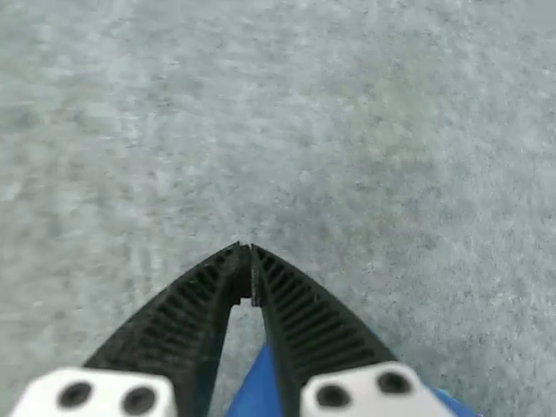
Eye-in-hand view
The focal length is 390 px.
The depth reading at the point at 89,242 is 170 mm.
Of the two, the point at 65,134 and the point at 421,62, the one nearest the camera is the point at 65,134.
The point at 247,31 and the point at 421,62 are 98 mm apart.
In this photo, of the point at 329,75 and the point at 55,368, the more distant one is the point at 329,75.
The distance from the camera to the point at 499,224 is 220 mm.
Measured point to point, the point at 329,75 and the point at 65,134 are 130 mm apart.
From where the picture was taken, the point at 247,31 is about 198 mm away.
